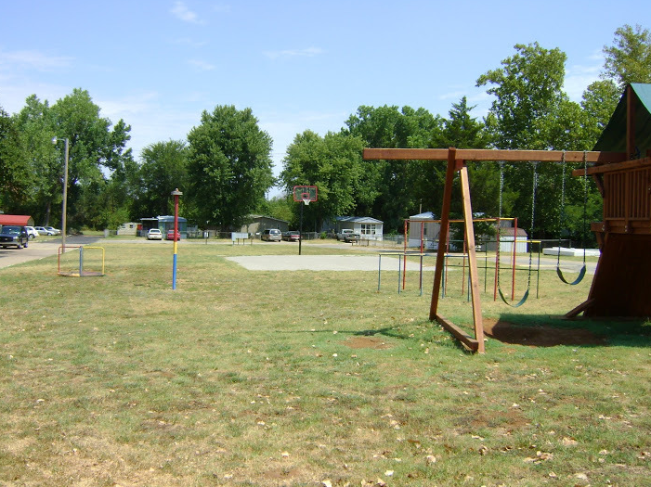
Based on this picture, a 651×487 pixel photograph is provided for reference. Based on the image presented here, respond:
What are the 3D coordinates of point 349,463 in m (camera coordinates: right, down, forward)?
(0.18, 1.65, 4.42)

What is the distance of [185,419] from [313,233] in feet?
219

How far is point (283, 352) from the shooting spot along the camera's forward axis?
8.20 m

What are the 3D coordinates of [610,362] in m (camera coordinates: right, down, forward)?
(3.64, 1.52, 7.53)

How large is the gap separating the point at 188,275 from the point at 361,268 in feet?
24.9

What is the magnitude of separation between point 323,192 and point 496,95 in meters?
23.5

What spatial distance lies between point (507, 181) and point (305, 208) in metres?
29.7

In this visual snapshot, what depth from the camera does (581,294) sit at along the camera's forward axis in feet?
54.7

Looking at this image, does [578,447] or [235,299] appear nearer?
[578,447]

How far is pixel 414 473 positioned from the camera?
423cm

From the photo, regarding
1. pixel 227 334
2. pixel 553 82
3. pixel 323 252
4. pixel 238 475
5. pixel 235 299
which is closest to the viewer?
pixel 238 475

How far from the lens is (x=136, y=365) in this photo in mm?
7451

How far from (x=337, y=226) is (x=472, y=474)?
73274 millimetres

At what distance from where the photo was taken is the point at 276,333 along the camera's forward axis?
9.64 meters

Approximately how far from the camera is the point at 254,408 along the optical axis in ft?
18.7

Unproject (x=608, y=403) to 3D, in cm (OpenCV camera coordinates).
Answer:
(277, 157, 578)

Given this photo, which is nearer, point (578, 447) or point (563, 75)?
point (578, 447)

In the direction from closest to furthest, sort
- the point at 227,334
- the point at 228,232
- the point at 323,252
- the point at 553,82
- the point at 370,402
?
1. the point at 370,402
2. the point at 227,334
3. the point at 323,252
4. the point at 553,82
5. the point at 228,232

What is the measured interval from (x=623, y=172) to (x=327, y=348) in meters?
5.45

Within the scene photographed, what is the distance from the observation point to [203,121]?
74.1 metres

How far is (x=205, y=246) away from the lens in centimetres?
4870

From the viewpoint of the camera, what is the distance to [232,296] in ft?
48.6

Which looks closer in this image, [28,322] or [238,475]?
[238,475]
